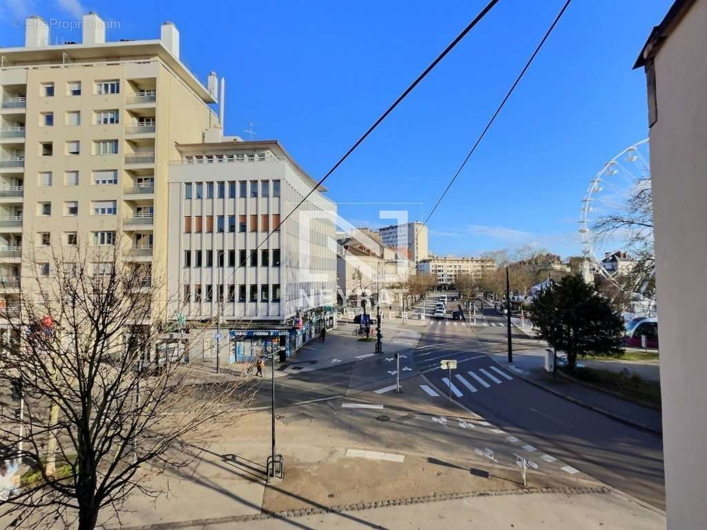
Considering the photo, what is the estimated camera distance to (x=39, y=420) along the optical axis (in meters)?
5.57

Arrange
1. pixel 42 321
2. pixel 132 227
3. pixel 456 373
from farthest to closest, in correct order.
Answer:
pixel 132 227
pixel 456 373
pixel 42 321

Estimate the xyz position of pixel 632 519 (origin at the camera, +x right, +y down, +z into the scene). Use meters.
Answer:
(5.66, 5.16, 7.04)

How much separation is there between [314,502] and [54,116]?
3150cm

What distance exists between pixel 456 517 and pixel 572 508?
8.40ft

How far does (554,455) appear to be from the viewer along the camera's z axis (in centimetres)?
1005

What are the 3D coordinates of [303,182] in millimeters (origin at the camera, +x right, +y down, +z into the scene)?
(-4346, -7164, 30156)

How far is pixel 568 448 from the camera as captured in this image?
1048cm

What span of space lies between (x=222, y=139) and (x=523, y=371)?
99.7 ft

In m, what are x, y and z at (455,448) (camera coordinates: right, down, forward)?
(3.08, 5.55, 10.51)

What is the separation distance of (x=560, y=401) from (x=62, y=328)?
17.3 m

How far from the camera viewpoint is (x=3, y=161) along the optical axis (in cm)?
2570

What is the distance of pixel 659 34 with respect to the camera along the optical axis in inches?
111

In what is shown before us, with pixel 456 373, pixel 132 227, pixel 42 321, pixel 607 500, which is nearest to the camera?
pixel 42 321

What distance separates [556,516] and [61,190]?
32.5 m

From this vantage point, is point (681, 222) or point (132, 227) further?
point (132, 227)

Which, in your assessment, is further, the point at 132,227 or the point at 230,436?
the point at 132,227

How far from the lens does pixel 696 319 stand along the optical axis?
2.46 meters

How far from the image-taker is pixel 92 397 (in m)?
6.01

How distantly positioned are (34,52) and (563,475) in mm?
40276

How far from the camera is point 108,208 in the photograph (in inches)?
981

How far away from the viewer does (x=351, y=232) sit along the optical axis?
2488 inches

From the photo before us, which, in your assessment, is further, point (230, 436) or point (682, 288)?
point (230, 436)
